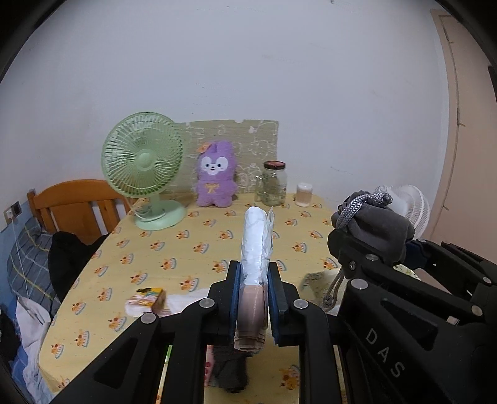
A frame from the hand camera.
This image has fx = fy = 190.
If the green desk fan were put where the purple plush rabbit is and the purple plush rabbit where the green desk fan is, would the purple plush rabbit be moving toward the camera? yes
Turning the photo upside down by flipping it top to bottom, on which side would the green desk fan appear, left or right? left
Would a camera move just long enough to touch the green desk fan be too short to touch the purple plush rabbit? yes
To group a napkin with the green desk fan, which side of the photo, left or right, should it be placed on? left
